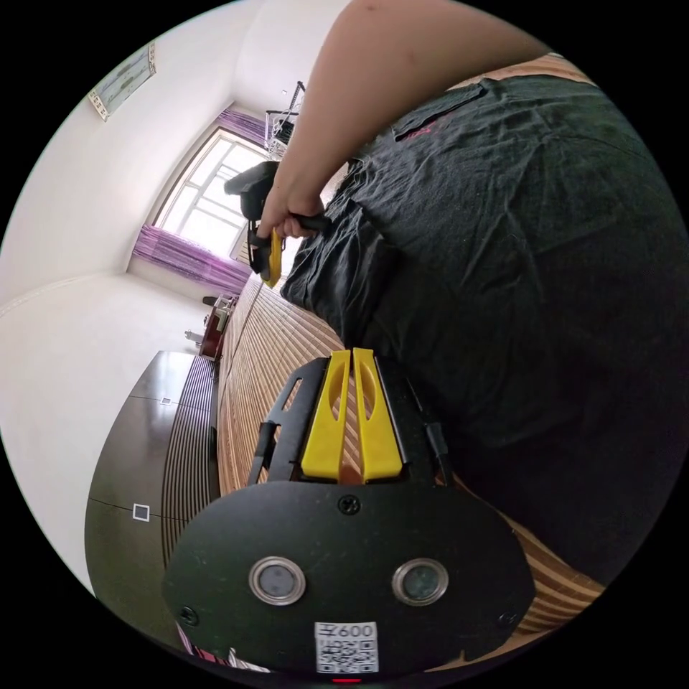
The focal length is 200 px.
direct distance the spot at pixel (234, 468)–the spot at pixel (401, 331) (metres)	0.636
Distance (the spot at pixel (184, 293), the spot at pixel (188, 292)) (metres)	0.126
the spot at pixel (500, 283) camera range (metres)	0.134
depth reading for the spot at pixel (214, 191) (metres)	3.514
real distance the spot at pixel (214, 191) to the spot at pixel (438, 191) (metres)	6.193
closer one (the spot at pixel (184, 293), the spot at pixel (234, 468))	spot at pixel (234, 468)
